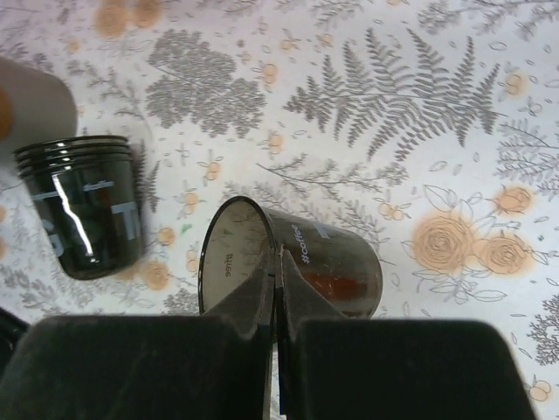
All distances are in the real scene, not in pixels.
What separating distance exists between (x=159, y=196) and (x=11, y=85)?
0.151 m

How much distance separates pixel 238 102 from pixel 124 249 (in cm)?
16.2

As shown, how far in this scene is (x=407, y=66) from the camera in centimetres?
25.8

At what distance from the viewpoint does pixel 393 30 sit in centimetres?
26.0

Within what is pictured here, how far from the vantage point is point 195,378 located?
0.031m

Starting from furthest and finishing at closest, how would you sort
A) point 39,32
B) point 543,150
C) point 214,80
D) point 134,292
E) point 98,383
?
point 39,32, point 134,292, point 214,80, point 543,150, point 98,383

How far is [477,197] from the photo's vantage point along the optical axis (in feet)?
0.809

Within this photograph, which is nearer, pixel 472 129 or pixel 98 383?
pixel 98 383

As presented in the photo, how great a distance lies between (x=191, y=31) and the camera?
1.013ft

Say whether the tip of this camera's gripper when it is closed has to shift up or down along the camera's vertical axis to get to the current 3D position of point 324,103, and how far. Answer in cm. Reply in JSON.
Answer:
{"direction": "up", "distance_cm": 10.8}

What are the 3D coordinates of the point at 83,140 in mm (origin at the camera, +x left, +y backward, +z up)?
(156, -271, 58)

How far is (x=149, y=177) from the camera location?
0.325m

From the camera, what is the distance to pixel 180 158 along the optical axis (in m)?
0.315

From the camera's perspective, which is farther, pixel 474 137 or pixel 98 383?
pixel 474 137

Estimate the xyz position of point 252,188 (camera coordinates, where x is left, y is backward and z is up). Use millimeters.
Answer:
(23, -296, 22)

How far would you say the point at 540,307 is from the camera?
0.237 meters

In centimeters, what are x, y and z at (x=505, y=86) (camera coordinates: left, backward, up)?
(-15.9, -24.0, 9.0)

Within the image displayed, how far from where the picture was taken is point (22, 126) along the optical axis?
0.298m

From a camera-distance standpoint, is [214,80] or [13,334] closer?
[214,80]

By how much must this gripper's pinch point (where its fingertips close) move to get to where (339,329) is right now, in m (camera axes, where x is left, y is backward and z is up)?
(-0.007, 0.116, 0.008)

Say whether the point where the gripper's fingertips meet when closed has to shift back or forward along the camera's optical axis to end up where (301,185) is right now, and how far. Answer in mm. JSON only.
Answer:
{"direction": "forward", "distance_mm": 134}

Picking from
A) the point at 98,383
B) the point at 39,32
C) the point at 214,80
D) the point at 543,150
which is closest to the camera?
the point at 98,383

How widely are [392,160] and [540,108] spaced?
103 millimetres

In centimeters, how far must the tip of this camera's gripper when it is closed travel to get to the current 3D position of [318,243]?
4.1

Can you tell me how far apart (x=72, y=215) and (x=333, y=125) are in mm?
224

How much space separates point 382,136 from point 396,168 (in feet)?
0.087
